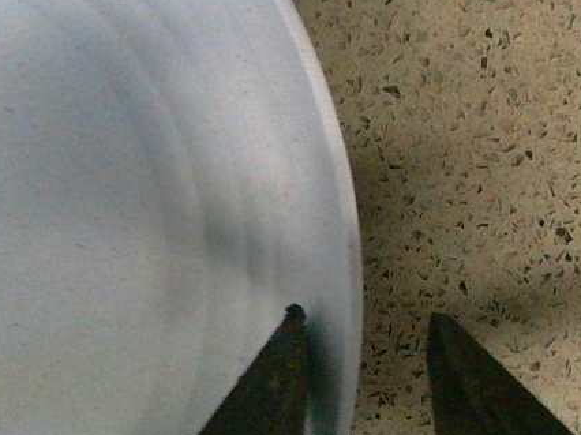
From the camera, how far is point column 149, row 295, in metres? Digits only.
0.111
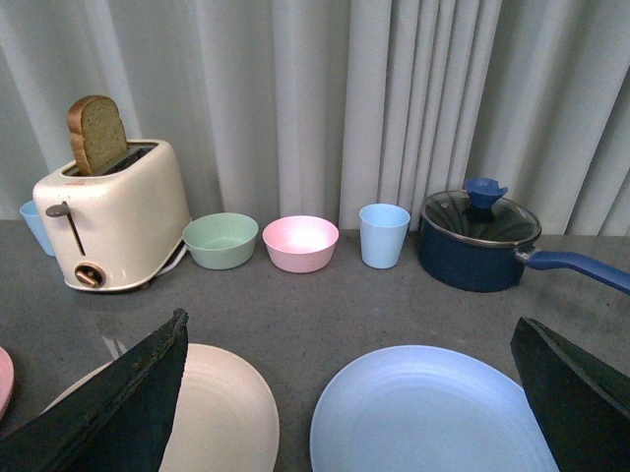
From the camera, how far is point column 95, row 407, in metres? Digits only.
0.067
